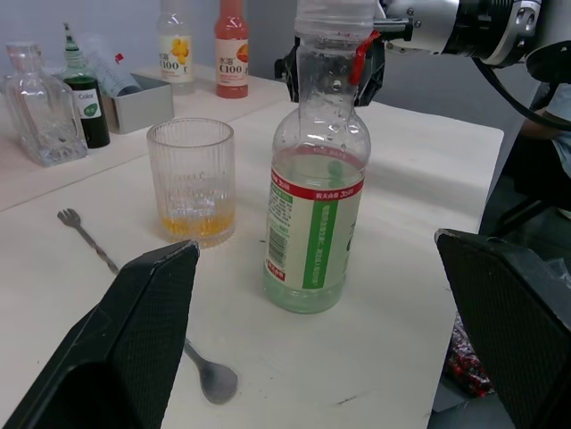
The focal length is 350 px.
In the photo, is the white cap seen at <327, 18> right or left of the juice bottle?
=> Right
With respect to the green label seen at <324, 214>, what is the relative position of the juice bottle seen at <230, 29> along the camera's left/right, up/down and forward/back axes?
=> Left 12.3cm / up 33.2cm / forward 41.6cm
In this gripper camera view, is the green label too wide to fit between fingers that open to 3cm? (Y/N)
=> N
